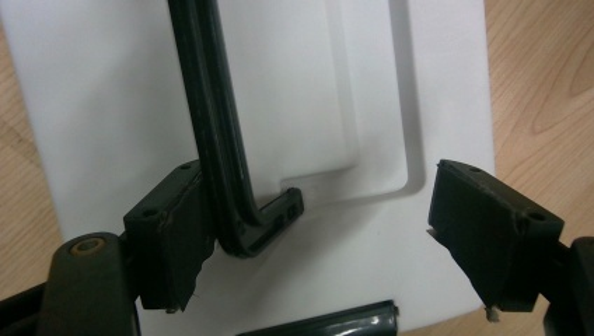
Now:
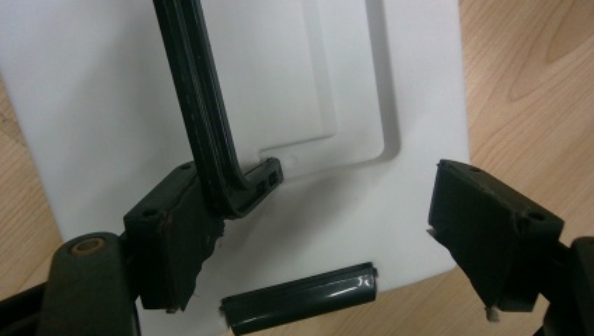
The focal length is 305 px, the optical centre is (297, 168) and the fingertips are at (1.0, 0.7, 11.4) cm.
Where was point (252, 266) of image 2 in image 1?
[266, 300]
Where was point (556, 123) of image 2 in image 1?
[581, 158]
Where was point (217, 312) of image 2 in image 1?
out of view
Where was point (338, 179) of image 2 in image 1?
[360, 212]
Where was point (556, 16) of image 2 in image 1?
[579, 50]
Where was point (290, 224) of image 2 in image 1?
[308, 257]
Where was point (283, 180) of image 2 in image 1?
[304, 211]
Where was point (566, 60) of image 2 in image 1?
[590, 94]
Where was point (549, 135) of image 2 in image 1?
[574, 169]
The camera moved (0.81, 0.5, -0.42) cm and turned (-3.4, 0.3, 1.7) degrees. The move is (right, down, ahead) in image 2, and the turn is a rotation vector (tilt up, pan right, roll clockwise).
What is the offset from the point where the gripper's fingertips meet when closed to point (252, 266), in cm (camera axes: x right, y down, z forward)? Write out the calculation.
In image 1: (266, 300)
Lens distortion: small
Corrected for the turn = (266, 300) rotated by (3.4, -0.3, -1.7) degrees = (269, 280)
Parallax in x = 269 - 252 = 17 px
Pixels from centre = 269 - 297 = -28 px
Depth = (focal length * move right - pixels from centre * move ahead) / parallax = (305 * 0.81 - (-28) * (-0.42)) / 17 = (247.05 - 11.76) / 17 = 235.29 / 17 = 13.8 cm
Right of the camera = (x - centre x) * depth / focal length = (252 - 297) * 13.8 / 305 = -2.0 cm
Down from the camera = (y - centre y) * depth / focal length = (266 - 168) * 13.8 / 305 = 4.4 cm
From the fingertips = (right, down, depth) - fingertips = (-2.0, 4.4, 13.8) - (1.0, 0.7, 11.4) = (-3.0, 3.7, 2.4) cm
If I closed now, would that point be between the fingertips? no
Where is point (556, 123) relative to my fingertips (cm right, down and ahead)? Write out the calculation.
In image 1: (581, 158)
Lens distortion: small
Corrected for the turn = (581, 158) rotated by (3.4, -0.3, -1.7) degrees = (579, 132)
Parallax in x = 579 - 556 = 23 px
Pixels from centre = 579 - 297 = 282 px
Depth = (focal length * move right - pixels from centre * move ahead) / parallax = (305 * 0.81 - 282 * (-0.42)) / 23 = (247.05 - (-118.44)) / 23 = 365.49 / 23 = 15.9 cm
Right of the camera: about 13.7 cm
Down from the camera: about -2.3 cm
From the fingertips = (right, down, depth) - fingertips = (13.7, -2.3, 15.9) - (1.0, 0.7, 11.4) = (12.7, -3.0, 4.5) cm
If I closed now, would that point be between the fingertips? no
